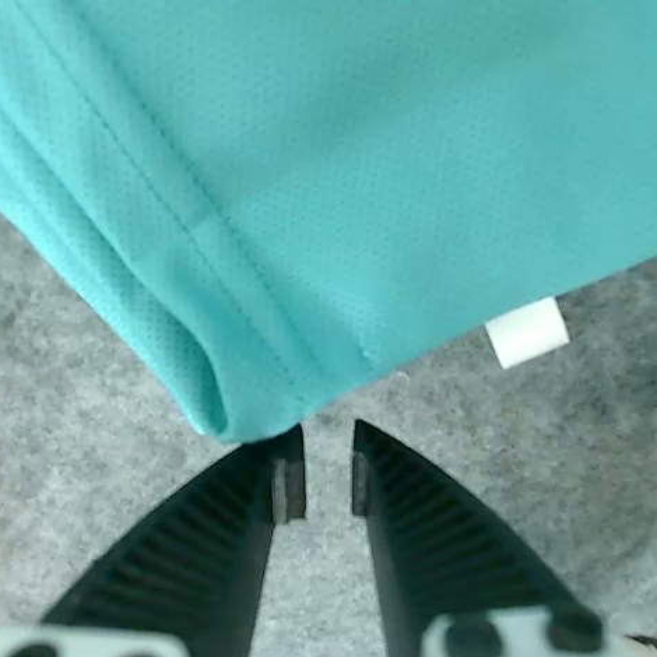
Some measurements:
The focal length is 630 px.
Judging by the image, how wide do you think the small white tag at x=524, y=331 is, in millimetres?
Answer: 14 millimetres
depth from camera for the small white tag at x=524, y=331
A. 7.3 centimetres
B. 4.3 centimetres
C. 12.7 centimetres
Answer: C
